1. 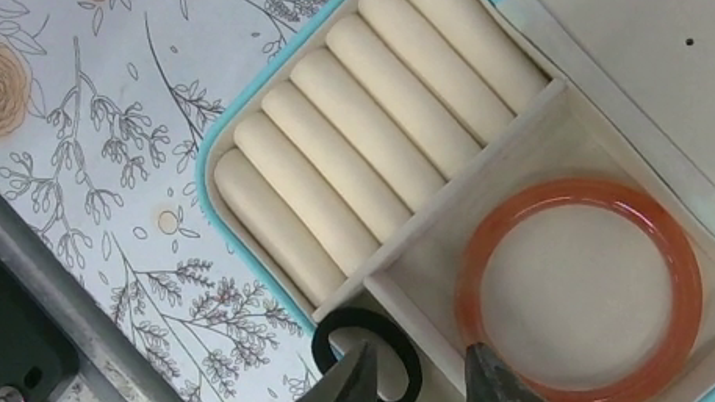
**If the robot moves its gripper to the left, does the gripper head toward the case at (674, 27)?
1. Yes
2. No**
2

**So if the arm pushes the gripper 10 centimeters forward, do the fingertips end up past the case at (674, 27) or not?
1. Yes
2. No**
1

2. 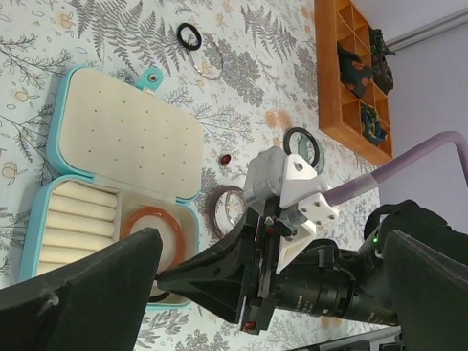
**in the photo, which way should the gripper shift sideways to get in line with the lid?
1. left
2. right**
1

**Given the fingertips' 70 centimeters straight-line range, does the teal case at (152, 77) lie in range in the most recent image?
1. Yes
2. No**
1

